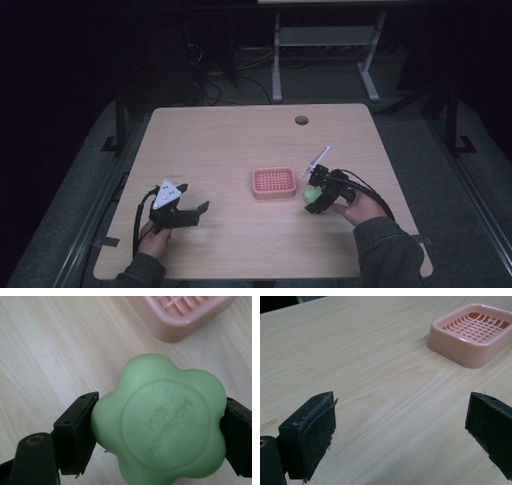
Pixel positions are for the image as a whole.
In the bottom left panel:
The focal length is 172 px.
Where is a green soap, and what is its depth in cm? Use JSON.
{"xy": [159, 422], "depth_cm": 6.8}
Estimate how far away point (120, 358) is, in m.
0.154
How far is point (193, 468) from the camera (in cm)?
7.0
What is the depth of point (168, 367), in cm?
7.3
